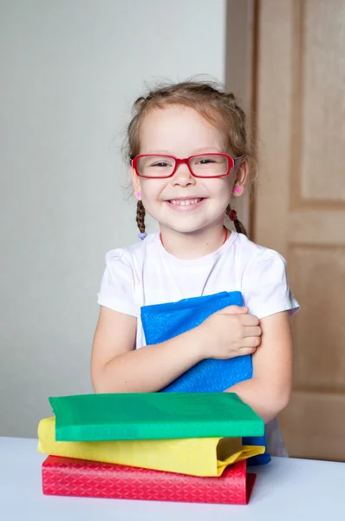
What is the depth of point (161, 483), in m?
1.177
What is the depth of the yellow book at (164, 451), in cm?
117.9
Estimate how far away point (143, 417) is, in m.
1.162
